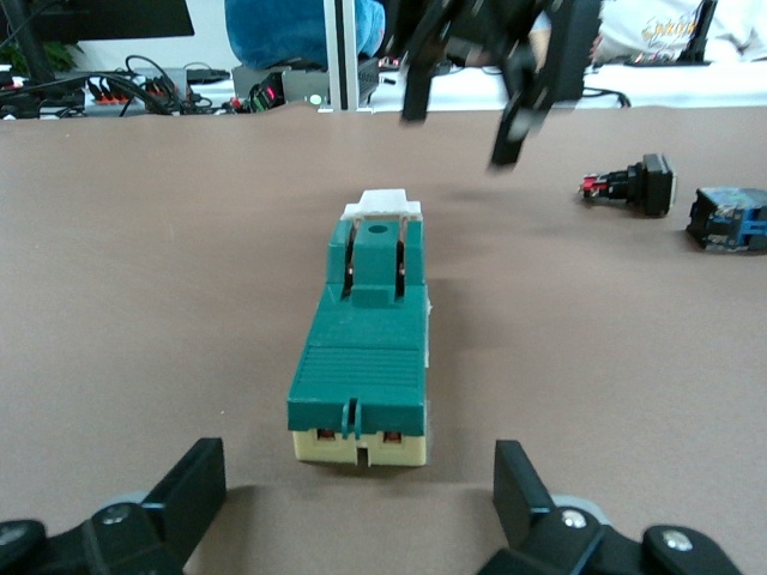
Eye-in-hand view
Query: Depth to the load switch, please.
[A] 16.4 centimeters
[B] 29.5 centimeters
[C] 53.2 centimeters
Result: [A]
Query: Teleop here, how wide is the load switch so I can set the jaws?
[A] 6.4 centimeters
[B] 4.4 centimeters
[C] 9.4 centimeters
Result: [B]
